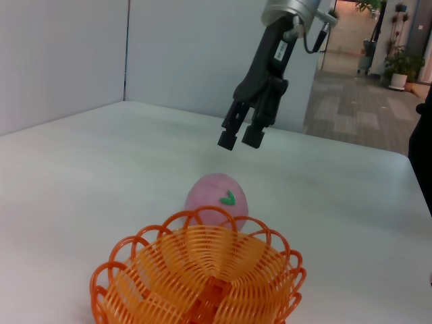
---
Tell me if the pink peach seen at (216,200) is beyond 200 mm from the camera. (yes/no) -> Yes
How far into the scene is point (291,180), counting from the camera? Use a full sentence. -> The camera is separated from point (291,180) by 576 mm.
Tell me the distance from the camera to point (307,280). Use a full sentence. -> The estimated depth of point (307,280) from the camera is 362 mm.
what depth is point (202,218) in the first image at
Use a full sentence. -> Looking through the camera, point (202,218) in the first image is about 366 mm away.
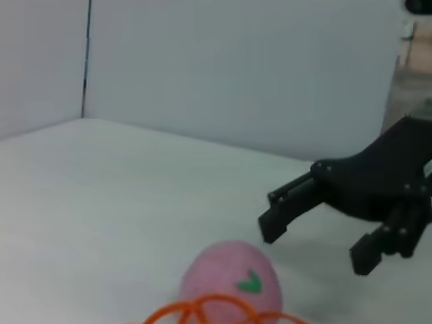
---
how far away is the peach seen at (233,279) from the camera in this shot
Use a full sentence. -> The peach seen at (233,279) sits 373 mm from the camera.
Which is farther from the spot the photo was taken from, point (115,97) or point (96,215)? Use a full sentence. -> Of the two, point (115,97) and point (96,215), the farther is point (115,97).
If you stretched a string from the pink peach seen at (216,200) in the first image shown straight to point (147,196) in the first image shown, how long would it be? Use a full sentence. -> A straight line from the pink peach seen at (216,200) in the first image shown to point (147,196) in the first image shown would be 135 mm long.
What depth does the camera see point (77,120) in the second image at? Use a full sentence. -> The depth of point (77,120) in the second image is 901 mm.
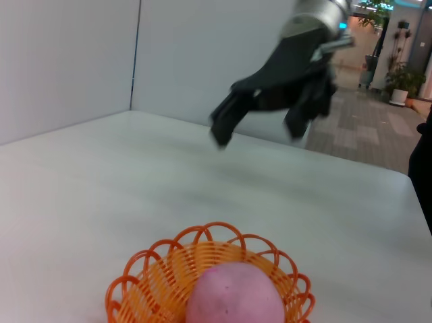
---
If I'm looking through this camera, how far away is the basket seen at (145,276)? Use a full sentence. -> The basket seen at (145,276) is at a depth of 303 mm.
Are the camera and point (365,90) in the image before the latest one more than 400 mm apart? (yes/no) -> Yes
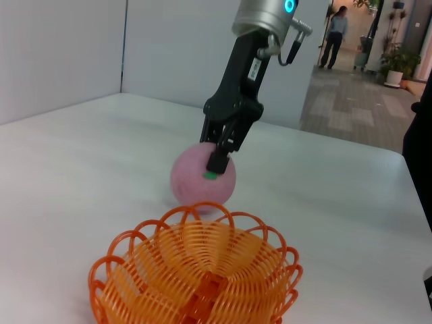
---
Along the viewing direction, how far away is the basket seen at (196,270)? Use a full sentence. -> From the lens, the basket seen at (196,270) is about 316 mm away.
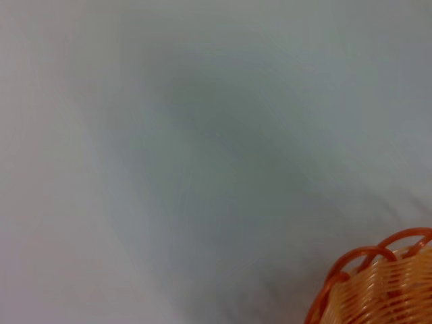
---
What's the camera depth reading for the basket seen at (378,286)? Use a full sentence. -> The depth of the basket seen at (378,286) is 235 mm.
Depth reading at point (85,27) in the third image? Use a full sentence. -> Point (85,27) in the third image appears at a camera distance of 702 mm.
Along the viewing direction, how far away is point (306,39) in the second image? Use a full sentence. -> Seen from the camera, point (306,39) in the second image lies at a depth of 832 mm.
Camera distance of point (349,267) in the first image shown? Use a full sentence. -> The picture puts point (349,267) in the first image shown at a depth of 389 mm.
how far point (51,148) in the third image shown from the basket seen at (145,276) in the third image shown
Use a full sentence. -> Between point (51,148) in the third image shown and the basket seen at (145,276) in the third image shown, the distance is 380 mm.
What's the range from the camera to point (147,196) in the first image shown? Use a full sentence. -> From where the picture was taken, point (147,196) in the first image shown is about 479 mm away.
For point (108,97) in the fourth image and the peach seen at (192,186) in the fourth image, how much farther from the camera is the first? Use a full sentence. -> Point (108,97) in the fourth image is more remote from the camera than the peach seen at (192,186) in the fourth image by 455 mm.
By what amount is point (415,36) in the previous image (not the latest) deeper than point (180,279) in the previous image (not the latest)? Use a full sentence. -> Point (415,36) in the previous image (not the latest) sits deeper in the scene than point (180,279) in the previous image (not the latest), by 4425 mm.
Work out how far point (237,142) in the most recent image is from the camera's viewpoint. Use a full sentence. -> Relative to the camera, point (237,142) in the most recent image sits at a depth of 280 mm.
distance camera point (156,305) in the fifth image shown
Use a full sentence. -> Point (156,305) in the fifth image shown lies at roughly 256 mm from the camera.
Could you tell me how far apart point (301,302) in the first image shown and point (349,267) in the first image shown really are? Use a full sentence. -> Going straight from point (301,302) in the first image shown to point (349,267) in the first image shown covers 81 mm.
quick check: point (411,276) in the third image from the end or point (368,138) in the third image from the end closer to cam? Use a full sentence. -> Looking at point (411,276) in the third image from the end and point (368,138) in the third image from the end, what sits nearer the lens is point (411,276) in the third image from the end.
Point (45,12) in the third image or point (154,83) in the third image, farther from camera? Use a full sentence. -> Of point (45,12) in the third image and point (154,83) in the third image, the one farther from the camera is point (154,83) in the third image.
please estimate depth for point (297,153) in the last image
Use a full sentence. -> Looking through the camera, point (297,153) in the last image is about 281 mm away.
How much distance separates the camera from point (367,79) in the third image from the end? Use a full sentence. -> Measured from the camera, point (367,79) in the third image from the end is 4955 mm away.
